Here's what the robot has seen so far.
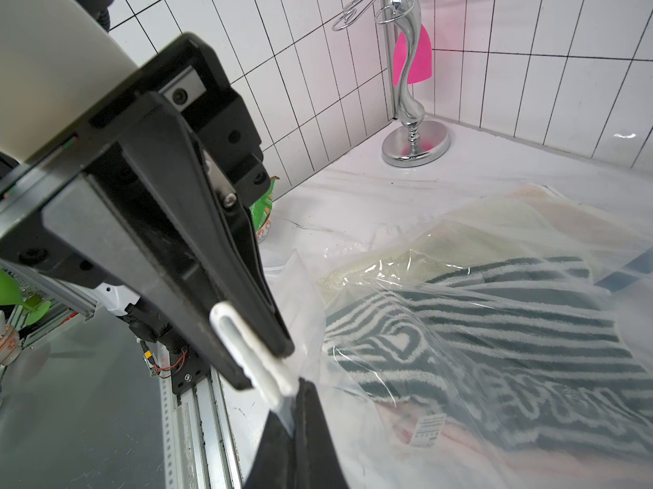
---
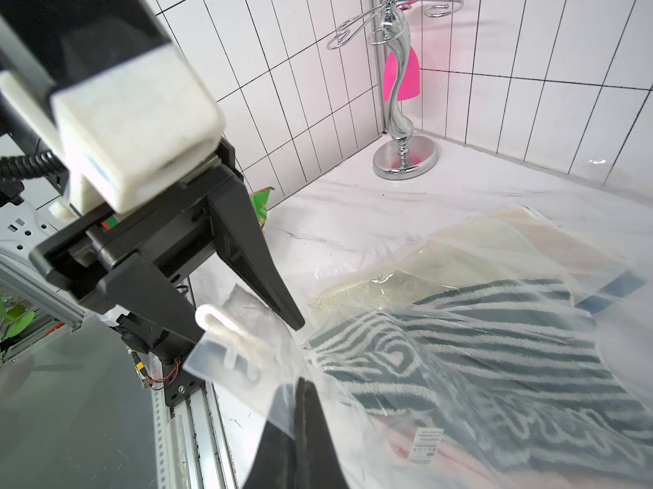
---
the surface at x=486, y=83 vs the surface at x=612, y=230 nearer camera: the surface at x=612, y=230
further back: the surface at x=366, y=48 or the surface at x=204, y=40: the surface at x=366, y=48
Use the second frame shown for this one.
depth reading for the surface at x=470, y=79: 64 cm
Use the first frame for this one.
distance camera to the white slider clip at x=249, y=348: 8 cm
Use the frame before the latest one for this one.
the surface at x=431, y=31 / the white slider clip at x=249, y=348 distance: 81 cm
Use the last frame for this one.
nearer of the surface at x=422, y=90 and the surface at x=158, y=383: the surface at x=158, y=383
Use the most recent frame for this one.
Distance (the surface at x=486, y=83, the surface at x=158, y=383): 85 cm
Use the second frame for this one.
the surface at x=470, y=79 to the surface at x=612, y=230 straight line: 37 cm
